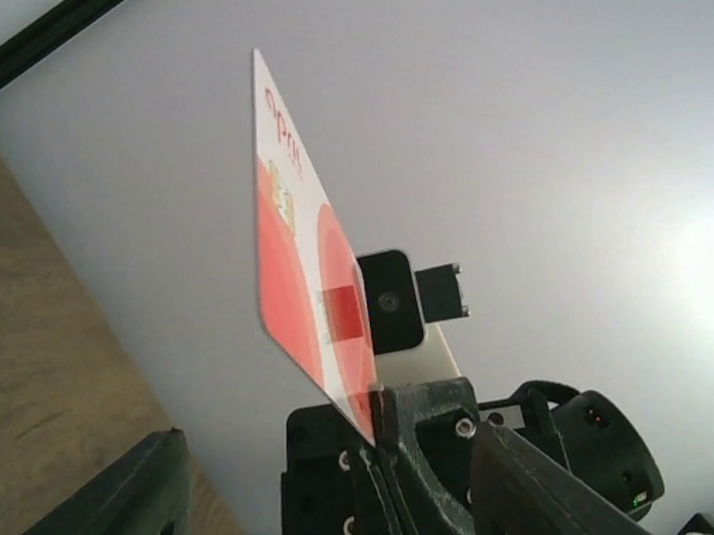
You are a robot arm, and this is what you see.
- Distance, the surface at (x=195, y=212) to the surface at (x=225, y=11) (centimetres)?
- 26.5 centimetres
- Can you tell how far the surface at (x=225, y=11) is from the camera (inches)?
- 27.8 inches
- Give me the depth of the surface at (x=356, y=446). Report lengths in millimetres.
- 132 millimetres
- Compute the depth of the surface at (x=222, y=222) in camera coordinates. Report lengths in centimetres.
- 70.4 centimetres
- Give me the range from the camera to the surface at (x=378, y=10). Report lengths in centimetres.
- 70.6 centimetres
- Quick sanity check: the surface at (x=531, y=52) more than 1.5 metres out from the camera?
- no
